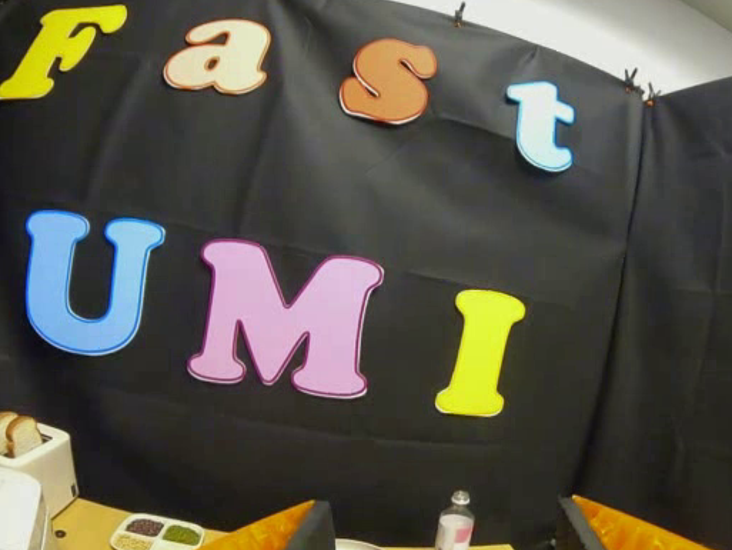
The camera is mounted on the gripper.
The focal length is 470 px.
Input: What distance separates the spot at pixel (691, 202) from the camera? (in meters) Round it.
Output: 0.91 m
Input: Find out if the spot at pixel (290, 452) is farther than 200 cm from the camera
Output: no
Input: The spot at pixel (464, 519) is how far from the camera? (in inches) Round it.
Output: 25 in
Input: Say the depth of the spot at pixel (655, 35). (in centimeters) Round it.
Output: 144 cm
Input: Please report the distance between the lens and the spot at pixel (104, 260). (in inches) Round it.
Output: 32 in
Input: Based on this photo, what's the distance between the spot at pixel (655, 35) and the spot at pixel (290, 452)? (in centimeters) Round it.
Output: 221 cm
